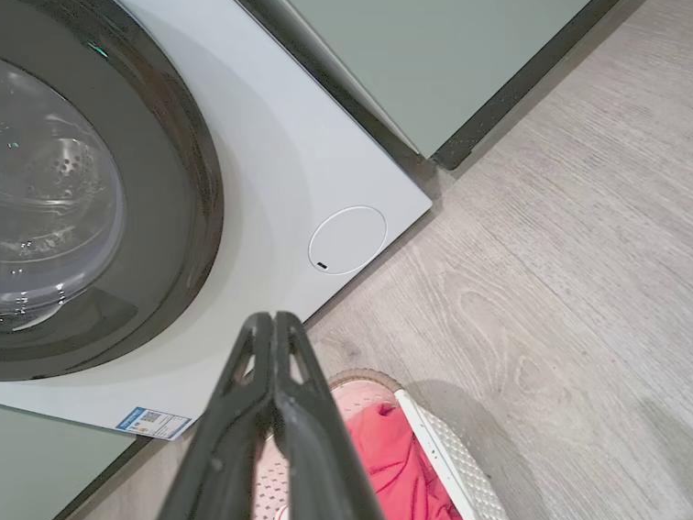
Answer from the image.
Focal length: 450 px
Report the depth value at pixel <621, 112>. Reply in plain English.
I'd estimate 57.8cm.
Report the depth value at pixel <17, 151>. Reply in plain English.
I'd estimate 40.5cm.
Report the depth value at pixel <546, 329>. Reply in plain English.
I'd estimate 51.9cm.
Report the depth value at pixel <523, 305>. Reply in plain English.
I'd estimate 54.4cm.
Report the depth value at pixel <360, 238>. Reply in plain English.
I'd estimate 63.2cm.
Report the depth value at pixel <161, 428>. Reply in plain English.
I'd estimate 74.2cm.
